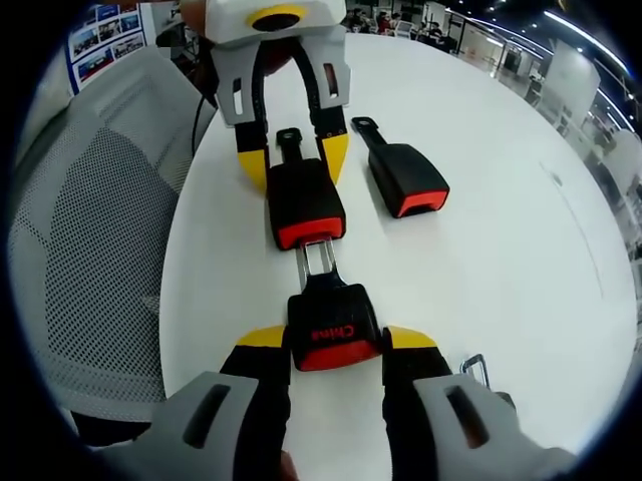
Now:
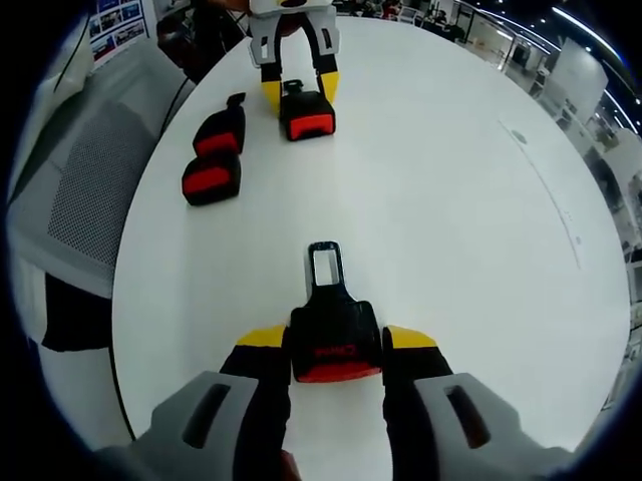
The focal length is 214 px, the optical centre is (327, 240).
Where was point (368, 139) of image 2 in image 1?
[468, 210]
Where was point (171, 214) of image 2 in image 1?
[250, 324]
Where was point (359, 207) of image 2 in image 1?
[483, 301]
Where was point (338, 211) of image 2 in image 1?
[469, 309]
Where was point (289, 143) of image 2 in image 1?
[396, 216]
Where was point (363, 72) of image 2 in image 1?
[420, 108]
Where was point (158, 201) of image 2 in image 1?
[216, 296]
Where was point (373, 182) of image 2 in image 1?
[487, 268]
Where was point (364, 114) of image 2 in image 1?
[450, 172]
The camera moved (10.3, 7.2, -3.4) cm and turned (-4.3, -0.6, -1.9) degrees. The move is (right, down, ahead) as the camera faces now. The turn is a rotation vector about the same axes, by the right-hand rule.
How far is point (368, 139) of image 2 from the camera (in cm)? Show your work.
Match in image 1: (468, 210)
Lens distortion: too large to triangulate
Estimated depth ≈ 21.6 cm
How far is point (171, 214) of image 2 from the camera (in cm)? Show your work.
Match in image 1: (250, 324)
Lens distortion: too large to triangulate
Estimated depth ≈ 17.1 cm
